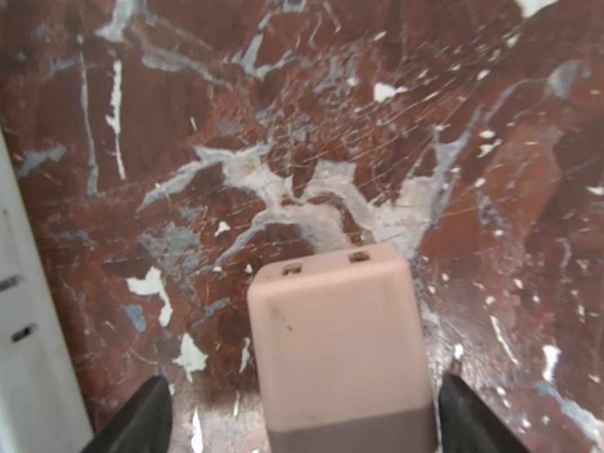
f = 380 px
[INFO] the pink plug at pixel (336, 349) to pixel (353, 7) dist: 9 centimeters
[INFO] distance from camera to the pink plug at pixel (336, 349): 10 centimeters
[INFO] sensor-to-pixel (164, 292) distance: 12 centimeters
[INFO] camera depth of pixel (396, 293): 9 centimeters
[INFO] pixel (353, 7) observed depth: 10 centimeters
